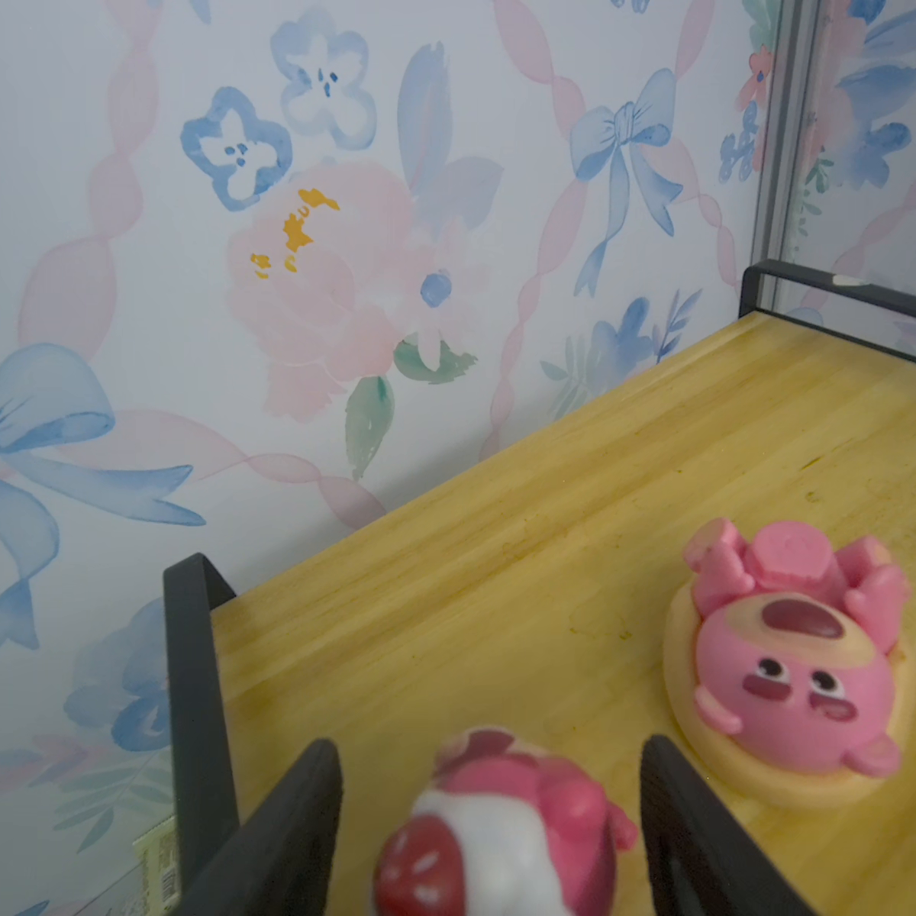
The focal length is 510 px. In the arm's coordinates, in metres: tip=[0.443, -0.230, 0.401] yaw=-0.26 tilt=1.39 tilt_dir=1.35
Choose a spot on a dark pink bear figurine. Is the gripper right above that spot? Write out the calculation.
Dark pink bear figurine: pixel (506, 825)
Going straight down, the gripper lands at: (521, 850)
Gap right in the picture ≈ 0.008 m (measured parallel to the ground, though from here the point appears left of the landing spot)
Gap up in the picture ≈ -0.017 m (measured parallel to the ground, though from here the point appears above the landing spot)
Picture right, in the arm's axes = (cos(yaw), sin(yaw)) = (cos(-0.26), sin(-0.26)) = (0.966, -0.257)
Picture up, in the arm's axes = (-sin(yaw), cos(yaw)) = (0.257, 0.966)
Move = gap right × picture right + gap up × picture up = 0.008 × (0.966, -0.257) + (-0.017) × (0.257, 0.966) = (0.003, -0.018) m
Goal = tip + move = (0.443, -0.230) + (0.003, -0.018) = (0.446, -0.248) m
Distance to move = √(0.003² + (-0.018)²) = 0.018 m
Lined up (within 0.02 m)? 0.018 < 0.02, so yes
